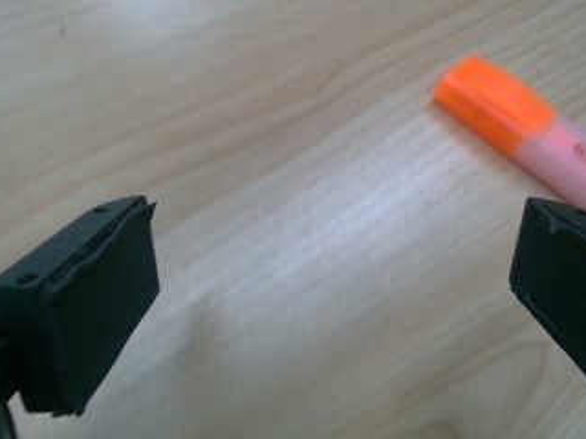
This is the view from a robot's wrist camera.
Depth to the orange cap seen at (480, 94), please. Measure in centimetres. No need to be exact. Looks like 15 centimetres.
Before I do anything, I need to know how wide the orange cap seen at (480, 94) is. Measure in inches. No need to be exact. Maybe 1 inch.
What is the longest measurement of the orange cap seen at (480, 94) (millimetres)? It's about 39 millimetres long.
